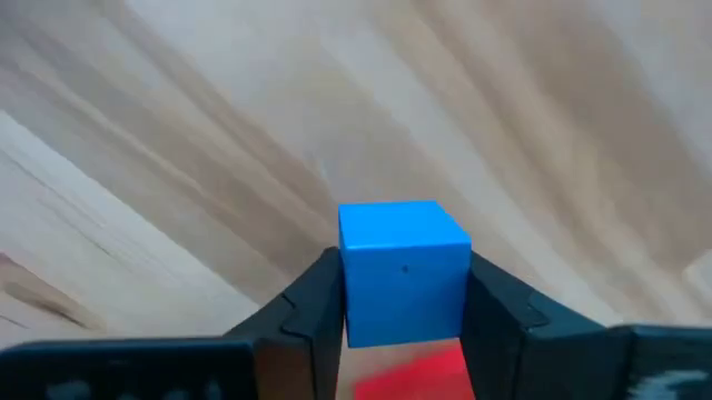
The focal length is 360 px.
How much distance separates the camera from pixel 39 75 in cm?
12.1

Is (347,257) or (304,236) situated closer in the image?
(347,257)

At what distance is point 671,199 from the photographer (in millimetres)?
155

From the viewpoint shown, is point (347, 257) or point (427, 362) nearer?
point (347, 257)

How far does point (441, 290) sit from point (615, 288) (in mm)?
125

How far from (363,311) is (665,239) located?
15.4 cm

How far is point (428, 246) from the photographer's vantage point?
0.083 metres

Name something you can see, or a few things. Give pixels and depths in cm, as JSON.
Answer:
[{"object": "red block", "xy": [417, 372], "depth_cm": 16.2}, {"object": "blue cube", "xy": [403, 270], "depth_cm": 8.4}]

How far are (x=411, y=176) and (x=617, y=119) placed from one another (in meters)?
0.087

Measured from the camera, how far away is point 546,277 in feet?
0.520

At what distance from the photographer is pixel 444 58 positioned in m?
0.132

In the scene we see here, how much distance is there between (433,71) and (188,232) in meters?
0.111

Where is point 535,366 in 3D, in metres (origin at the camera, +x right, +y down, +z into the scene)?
(0.028, 0.026, 0.057)

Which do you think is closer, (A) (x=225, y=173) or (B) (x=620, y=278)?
(A) (x=225, y=173)

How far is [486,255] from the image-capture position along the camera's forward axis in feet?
0.502

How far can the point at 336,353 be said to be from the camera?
0.285ft

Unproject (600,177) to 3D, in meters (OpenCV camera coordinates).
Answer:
(0.099, -0.010, 0.149)

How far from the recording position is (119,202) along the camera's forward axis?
13.4 centimetres
